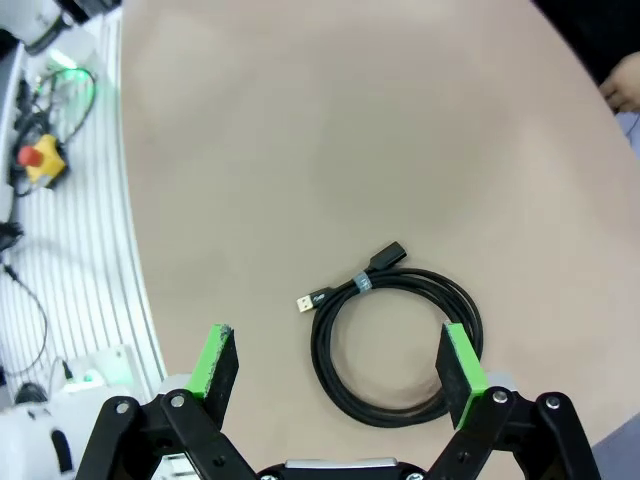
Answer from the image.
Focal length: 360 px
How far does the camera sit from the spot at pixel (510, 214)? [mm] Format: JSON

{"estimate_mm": 324}

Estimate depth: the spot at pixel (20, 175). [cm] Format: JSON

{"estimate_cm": 62.0}

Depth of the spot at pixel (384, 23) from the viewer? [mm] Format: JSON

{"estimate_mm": 388}

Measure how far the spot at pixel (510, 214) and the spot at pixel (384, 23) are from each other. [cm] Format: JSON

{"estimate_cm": 27.8}

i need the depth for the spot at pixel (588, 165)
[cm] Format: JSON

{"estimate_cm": 31.9}

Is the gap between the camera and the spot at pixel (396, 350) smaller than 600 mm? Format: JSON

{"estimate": true}

